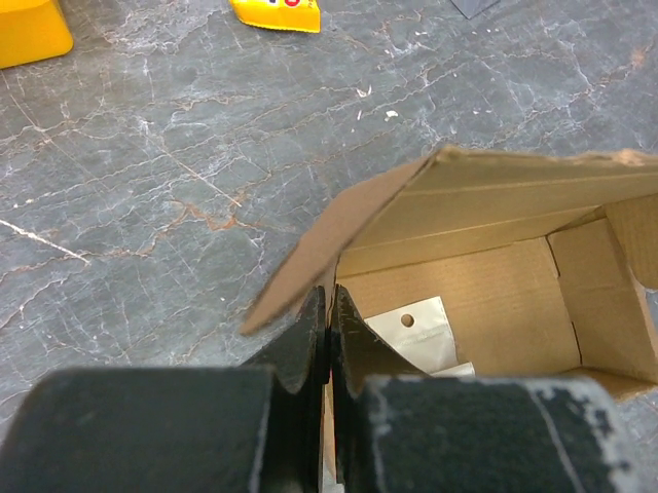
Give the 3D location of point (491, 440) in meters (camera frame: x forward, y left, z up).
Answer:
(0.031, -0.012, -0.015)

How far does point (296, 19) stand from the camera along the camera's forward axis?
0.266 meters

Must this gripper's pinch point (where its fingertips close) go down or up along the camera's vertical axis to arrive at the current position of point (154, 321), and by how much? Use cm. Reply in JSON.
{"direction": "down", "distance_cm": 2.2}

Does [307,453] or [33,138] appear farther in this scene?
[33,138]

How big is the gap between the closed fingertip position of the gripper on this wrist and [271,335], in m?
0.092

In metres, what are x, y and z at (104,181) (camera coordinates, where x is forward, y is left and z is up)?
(0.235, 0.136, 0.039)

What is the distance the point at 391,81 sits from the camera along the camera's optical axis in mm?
286

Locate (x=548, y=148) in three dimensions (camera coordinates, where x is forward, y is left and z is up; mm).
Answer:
(295, -157, 73)

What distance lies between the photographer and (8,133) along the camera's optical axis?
23.3 cm

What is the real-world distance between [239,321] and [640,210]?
0.222 m

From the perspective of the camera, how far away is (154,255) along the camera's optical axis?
0.753ft

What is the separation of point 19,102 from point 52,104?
1.8cm

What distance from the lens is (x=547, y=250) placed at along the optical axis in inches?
10.56

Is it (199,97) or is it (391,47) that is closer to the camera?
(199,97)

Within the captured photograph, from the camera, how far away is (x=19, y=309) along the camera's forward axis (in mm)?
211

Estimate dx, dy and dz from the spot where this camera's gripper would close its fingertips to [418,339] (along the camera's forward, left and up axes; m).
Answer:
(0.092, -0.052, -0.036)

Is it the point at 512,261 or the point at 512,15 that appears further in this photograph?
the point at 512,15

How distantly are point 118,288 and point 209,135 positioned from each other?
0.107 metres

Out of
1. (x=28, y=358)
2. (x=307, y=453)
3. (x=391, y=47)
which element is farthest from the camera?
(x=391, y=47)

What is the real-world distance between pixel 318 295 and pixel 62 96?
22.2cm

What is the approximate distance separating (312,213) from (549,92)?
213mm

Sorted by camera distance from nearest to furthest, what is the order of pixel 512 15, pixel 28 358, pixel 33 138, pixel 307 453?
pixel 307 453 < pixel 28 358 < pixel 33 138 < pixel 512 15

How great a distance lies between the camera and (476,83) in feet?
0.979

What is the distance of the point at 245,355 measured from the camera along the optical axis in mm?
224

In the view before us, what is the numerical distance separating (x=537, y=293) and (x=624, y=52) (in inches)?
9.16

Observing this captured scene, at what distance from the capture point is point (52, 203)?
22.7cm

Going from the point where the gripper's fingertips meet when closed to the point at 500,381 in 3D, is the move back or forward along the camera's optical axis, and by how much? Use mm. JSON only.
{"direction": "back", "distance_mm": 115}
